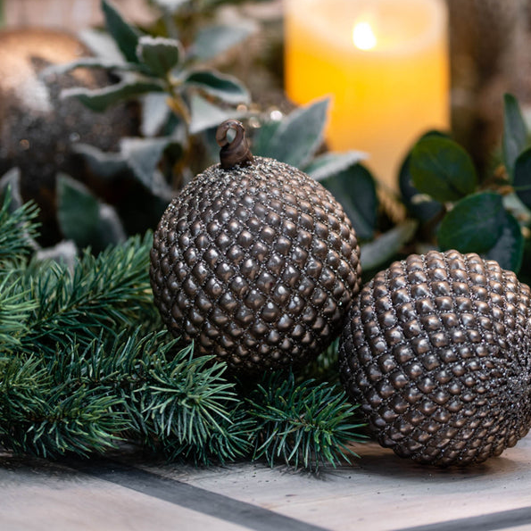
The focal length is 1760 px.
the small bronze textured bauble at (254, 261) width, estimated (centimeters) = 7.8
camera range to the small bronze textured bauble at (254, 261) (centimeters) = 64.5
